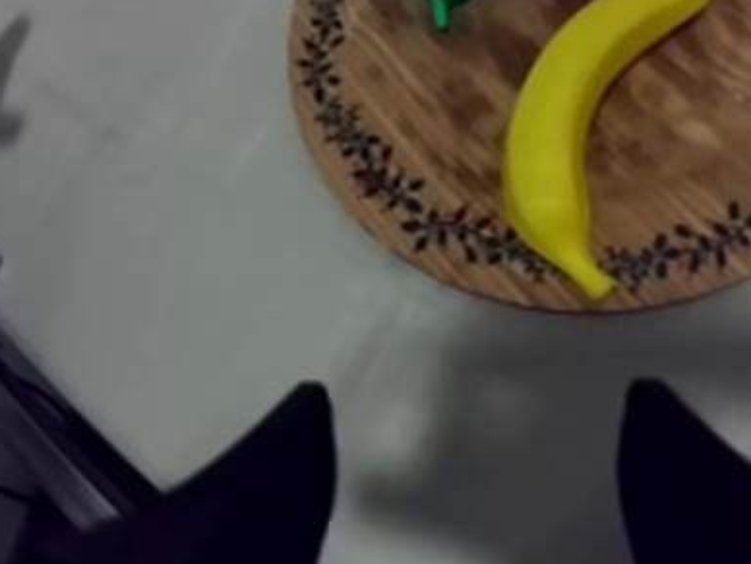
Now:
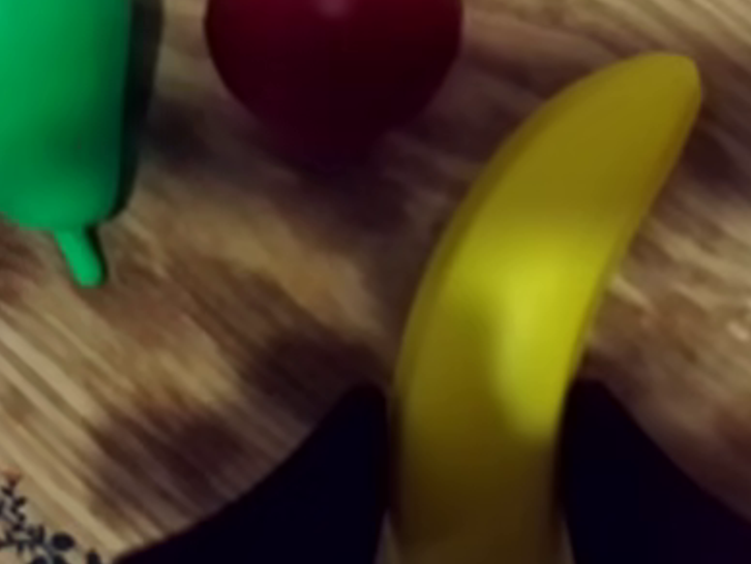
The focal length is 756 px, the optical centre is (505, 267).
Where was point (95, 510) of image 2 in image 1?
[400, 127]
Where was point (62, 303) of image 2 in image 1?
[418, 36]
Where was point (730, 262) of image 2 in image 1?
[740, 68]
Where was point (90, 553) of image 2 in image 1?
[386, 146]
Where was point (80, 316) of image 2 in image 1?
[427, 41]
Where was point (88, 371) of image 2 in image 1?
[423, 64]
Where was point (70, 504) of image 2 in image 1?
[387, 122]
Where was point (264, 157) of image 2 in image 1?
out of view
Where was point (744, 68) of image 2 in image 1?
out of view
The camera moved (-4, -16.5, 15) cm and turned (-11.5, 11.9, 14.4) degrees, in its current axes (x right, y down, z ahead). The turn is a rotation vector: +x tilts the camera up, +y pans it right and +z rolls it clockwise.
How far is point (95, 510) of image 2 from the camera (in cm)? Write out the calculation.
Match in image 1: (400, 127)
Lens distortion: too large to triangulate
Depth by eye ≈ 15.5 cm
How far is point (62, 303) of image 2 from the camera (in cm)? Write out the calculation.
Match in image 1: (418, 36)
Lens distortion: too large to triangulate
Depth by eye ≈ 15.7 cm
